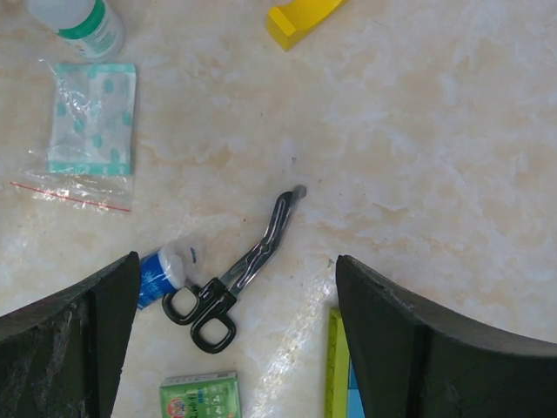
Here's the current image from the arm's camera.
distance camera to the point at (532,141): 12.2 inches
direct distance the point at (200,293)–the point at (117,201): 3.9 inches
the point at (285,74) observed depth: 11.8 inches
